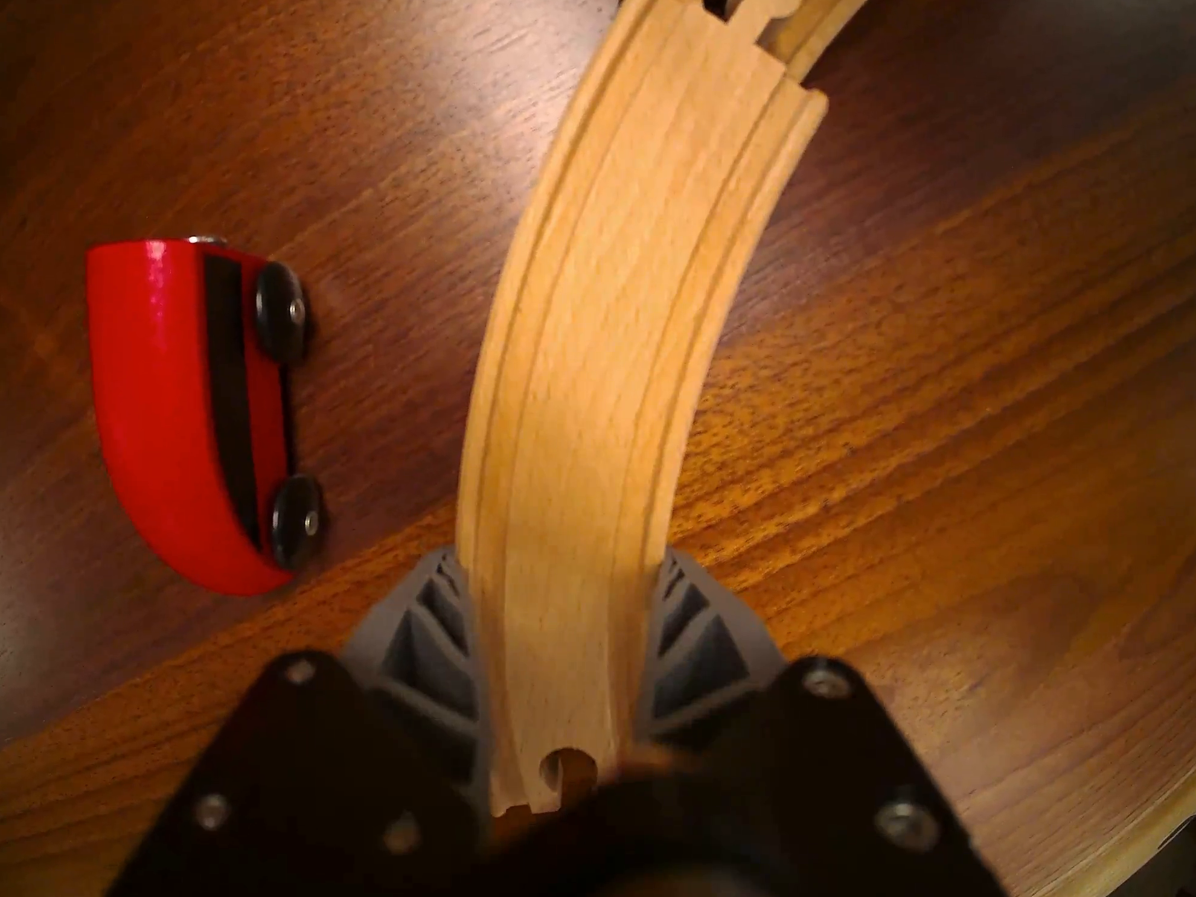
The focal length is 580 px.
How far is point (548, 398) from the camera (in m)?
0.11
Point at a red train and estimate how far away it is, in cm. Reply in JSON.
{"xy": [169, 413], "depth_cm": 8.8}
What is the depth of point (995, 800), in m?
0.14
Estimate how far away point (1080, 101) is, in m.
0.12
